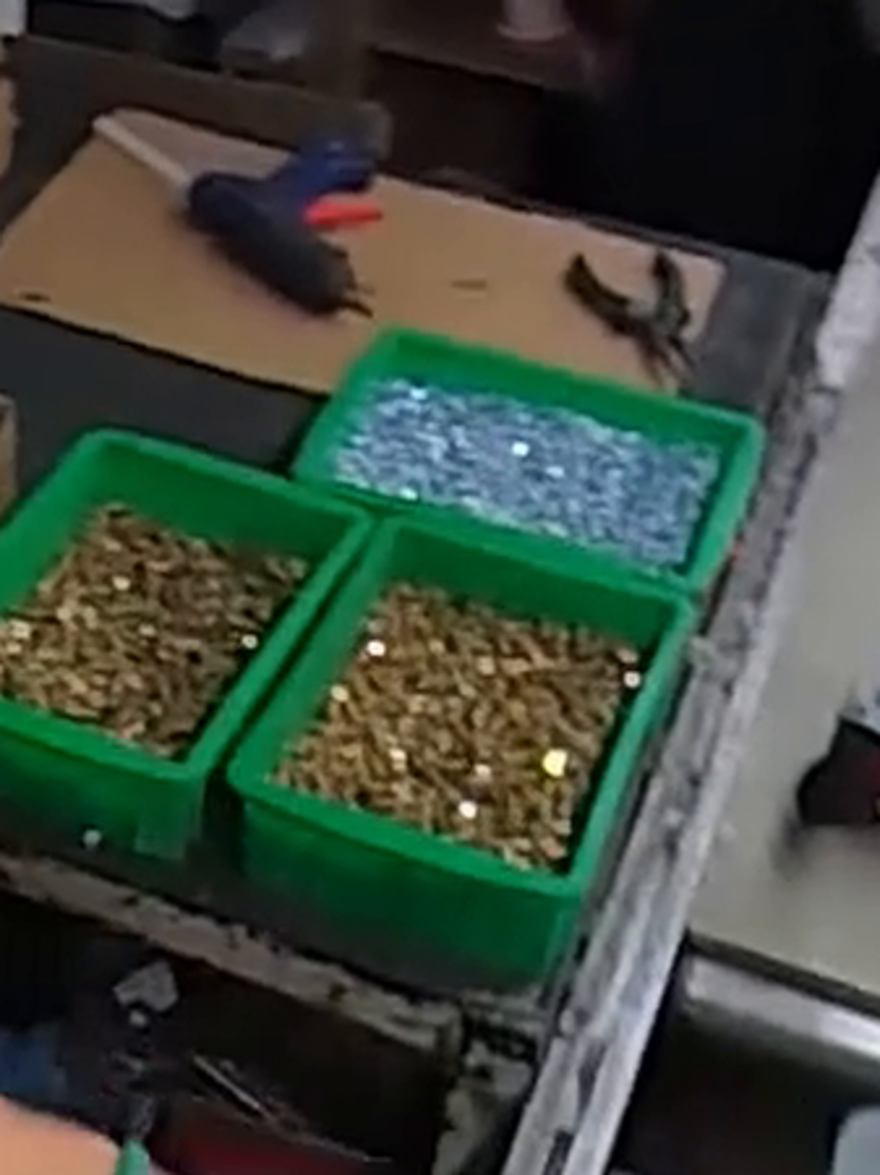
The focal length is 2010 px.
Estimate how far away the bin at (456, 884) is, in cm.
105.7
